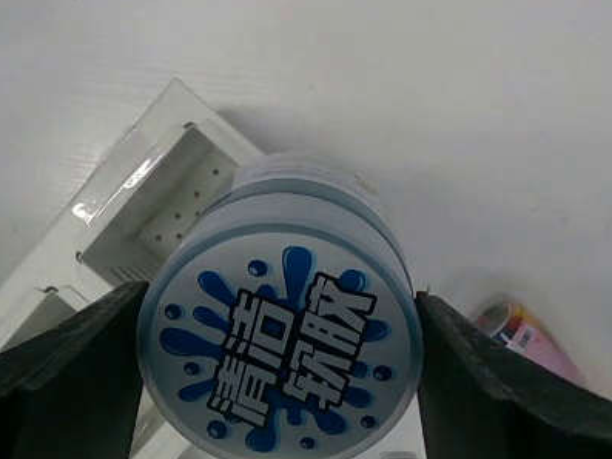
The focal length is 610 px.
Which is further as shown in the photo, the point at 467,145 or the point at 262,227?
the point at 467,145

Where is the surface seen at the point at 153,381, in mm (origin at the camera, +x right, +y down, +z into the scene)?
(-34, 34, 134)

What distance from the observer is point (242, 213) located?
0.129 meters

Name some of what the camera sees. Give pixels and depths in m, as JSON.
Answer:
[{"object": "round blue patterned tape roll", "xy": [282, 353], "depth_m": 0.131}]

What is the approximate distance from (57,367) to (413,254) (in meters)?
0.323

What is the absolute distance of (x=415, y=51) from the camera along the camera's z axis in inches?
15.25

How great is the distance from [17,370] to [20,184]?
0.321 meters

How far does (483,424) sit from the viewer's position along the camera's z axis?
0.087m

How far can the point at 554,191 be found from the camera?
15.72 inches

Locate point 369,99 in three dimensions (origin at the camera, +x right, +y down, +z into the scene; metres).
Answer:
(0.040, -0.083, 0.388)

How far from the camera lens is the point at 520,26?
1.281 ft

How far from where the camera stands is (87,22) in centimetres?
37.3

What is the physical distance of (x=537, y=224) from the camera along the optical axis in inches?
15.75

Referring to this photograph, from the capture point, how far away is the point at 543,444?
2.60 inches

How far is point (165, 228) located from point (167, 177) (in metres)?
0.034

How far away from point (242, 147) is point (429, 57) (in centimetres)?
18.4

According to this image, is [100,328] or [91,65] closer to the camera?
[100,328]
